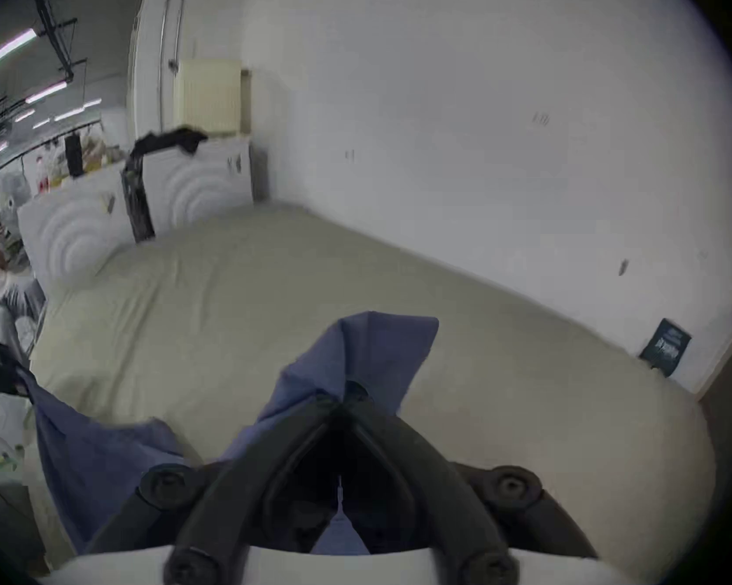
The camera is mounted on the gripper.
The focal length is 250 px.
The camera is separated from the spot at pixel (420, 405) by 34 centimeters.
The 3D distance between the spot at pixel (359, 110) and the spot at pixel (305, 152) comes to 36 centimeters.
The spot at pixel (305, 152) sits 98 centimeters from the camera.
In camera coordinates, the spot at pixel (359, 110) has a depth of 73 centimeters.
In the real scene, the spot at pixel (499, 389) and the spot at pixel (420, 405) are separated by 15 centimeters, point to point.
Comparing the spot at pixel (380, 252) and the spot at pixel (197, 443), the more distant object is the spot at pixel (380, 252).
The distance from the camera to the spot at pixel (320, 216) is 102 centimeters.
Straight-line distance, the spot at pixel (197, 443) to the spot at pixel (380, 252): 65 centimeters.
